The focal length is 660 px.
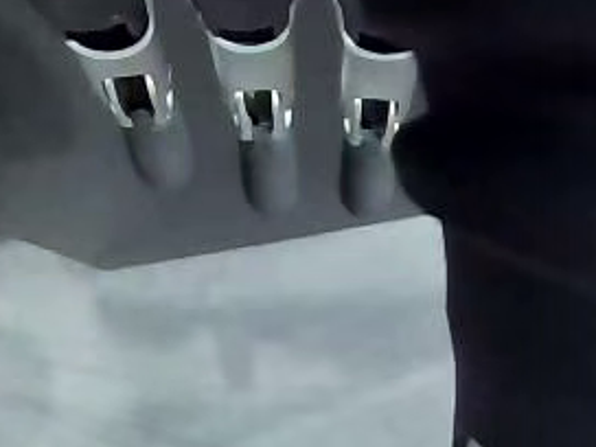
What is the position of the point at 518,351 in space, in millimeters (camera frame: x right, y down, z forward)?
(19, 11, 55)

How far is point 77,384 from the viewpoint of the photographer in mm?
554

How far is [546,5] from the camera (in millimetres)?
44

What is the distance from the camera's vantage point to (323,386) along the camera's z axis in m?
0.40

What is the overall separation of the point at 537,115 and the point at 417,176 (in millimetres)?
13

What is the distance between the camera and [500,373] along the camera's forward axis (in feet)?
0.19

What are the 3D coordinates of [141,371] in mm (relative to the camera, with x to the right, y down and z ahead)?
(-117, 112, 511)

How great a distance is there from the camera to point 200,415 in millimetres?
459

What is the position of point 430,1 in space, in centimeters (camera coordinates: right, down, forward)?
(1.0, -1.7, 5.0)

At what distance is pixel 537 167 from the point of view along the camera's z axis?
1.86 inches

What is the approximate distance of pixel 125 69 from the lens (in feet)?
0.48

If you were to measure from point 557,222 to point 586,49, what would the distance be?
0.040ft

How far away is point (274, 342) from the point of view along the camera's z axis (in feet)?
1.44

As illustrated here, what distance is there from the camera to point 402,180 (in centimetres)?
6.1
